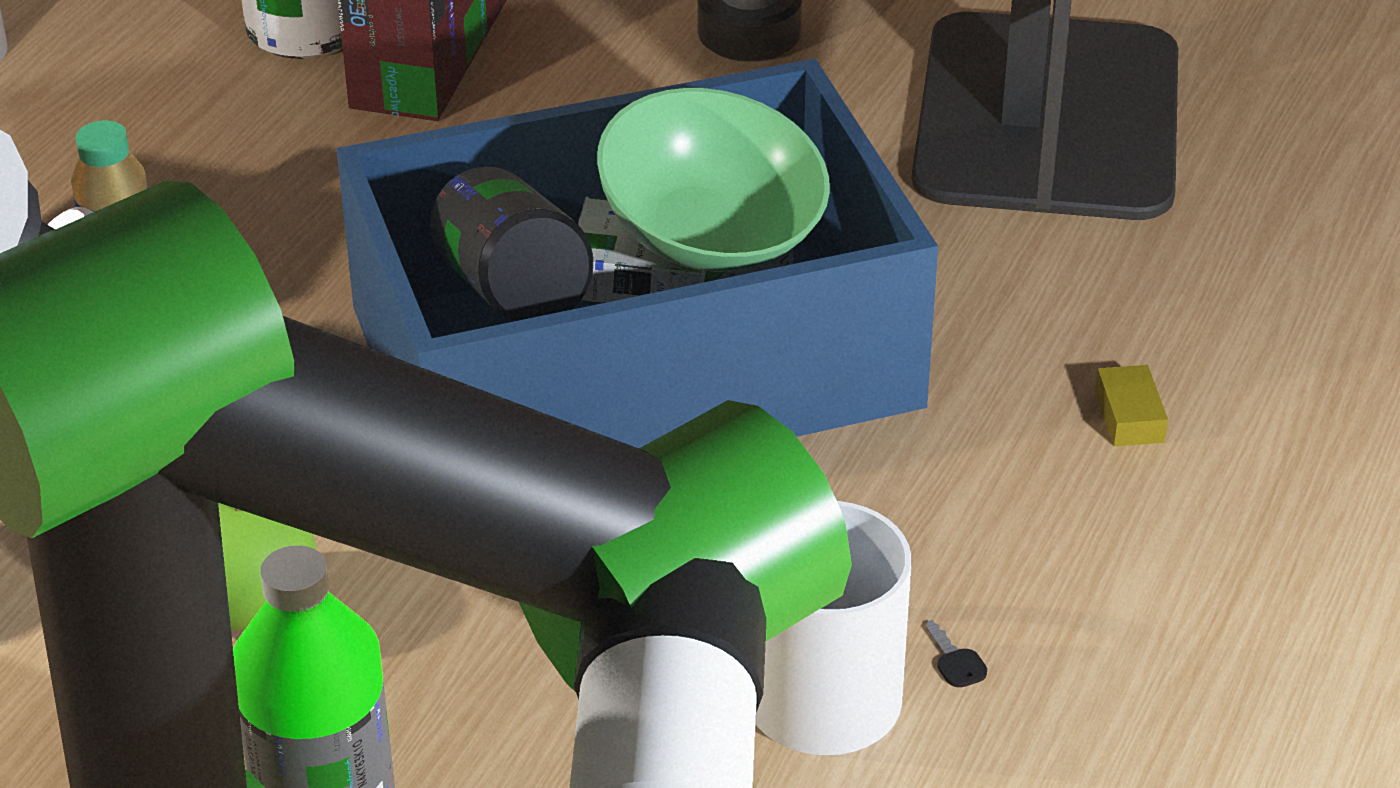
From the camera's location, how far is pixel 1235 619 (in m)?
1.50

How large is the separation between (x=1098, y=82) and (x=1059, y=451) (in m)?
0.37

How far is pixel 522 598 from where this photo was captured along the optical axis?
1.06 meters

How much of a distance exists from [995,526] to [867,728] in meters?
0.18

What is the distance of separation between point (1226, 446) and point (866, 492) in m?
0.21

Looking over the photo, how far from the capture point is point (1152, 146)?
1.81 m

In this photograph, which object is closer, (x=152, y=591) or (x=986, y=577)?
(x=152, y=591)

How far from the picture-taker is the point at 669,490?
106.2 cm

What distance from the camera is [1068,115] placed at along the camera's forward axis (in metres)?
1.84

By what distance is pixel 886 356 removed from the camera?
1.59m

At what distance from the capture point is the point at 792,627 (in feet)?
4.49

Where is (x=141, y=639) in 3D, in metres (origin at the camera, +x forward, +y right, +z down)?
(1.026, -0.207, 0.091)

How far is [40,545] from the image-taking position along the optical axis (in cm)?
100.4

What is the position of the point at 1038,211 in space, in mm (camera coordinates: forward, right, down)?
(1774, 217, -117)

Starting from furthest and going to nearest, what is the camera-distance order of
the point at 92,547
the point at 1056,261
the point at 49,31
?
1. the point at 49,31
2. the point at 1056,261
3. the point at 92,547

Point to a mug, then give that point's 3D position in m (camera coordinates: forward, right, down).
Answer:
(844, 651), at (1.372, 0.072, 0.128)

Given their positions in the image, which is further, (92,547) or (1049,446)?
(1049,446)

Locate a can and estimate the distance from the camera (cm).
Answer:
(511, 244), 151.8 cm

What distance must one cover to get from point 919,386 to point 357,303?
34.6 cm
